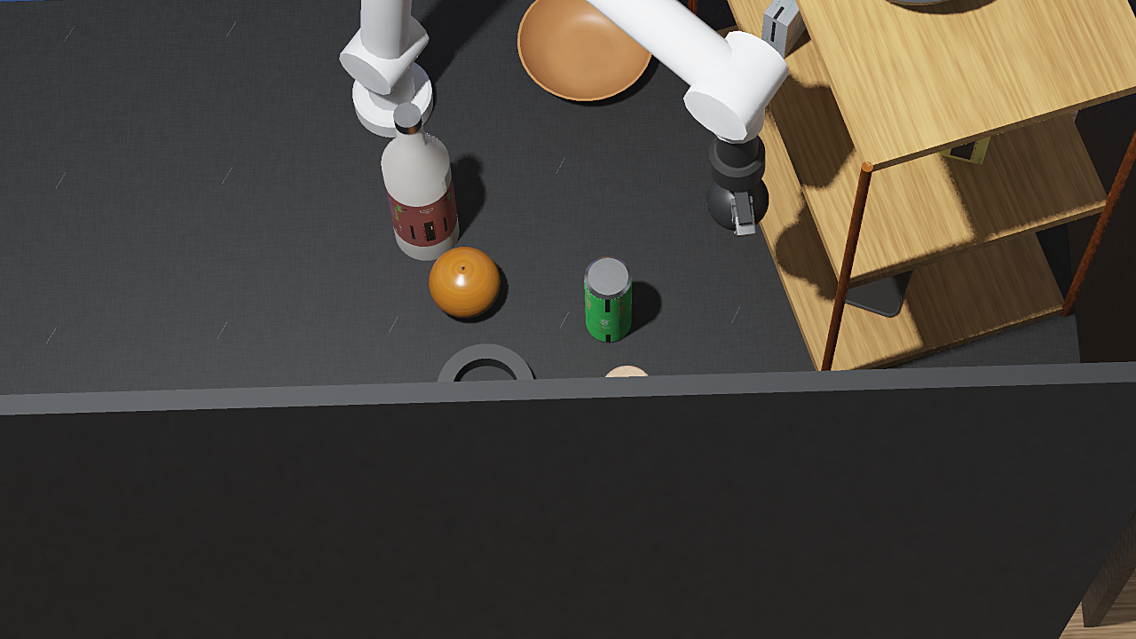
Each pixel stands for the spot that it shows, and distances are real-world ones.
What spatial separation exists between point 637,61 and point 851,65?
2.193ft

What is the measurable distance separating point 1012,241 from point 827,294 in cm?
22.7

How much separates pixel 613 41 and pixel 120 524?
2.861ft

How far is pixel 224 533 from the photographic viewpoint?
270.1 centimetres

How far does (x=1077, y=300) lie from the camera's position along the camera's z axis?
3.543 metres

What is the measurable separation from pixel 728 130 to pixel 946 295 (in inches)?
22.32

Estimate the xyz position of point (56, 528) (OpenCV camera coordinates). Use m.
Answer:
(-0.538, 0.220, 2.671)

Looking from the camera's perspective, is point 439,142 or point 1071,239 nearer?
point 439,142

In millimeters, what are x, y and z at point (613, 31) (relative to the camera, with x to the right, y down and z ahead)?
(56, -350, 3091)

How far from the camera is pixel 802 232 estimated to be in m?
2.972

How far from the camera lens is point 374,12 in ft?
9.152

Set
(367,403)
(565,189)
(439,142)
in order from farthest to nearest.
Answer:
(565,189), (439,142), (367,403)

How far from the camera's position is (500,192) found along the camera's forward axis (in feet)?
9.900

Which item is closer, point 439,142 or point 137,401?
point 137,401

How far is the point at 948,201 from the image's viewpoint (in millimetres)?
2673

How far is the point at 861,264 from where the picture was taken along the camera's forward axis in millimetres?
2648

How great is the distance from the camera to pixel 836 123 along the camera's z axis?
8.894 ft

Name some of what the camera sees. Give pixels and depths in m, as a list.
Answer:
- bottle [419, 188]: 2.809 m
